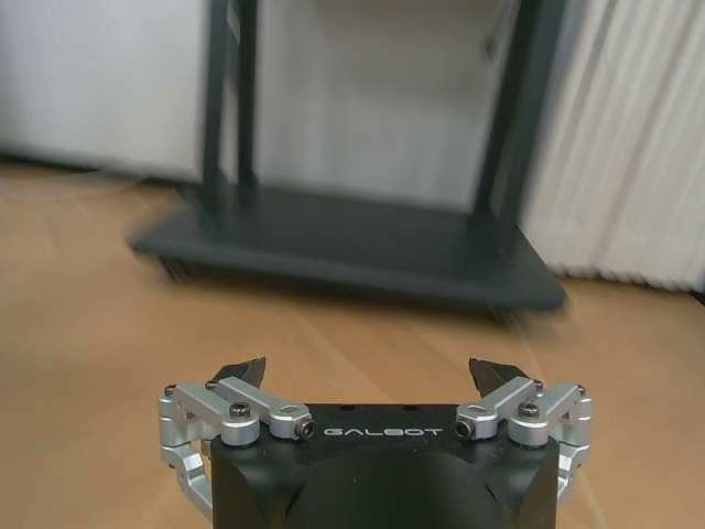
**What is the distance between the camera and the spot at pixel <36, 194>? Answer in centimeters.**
101.0 cm

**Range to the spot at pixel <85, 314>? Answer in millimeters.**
609 mm

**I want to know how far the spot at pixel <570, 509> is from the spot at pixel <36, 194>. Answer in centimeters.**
119.2 cm

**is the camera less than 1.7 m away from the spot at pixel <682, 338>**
Yes

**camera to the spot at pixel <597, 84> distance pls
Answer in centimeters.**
75.7 cm

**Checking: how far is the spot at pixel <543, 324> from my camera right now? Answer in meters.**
0.726 m

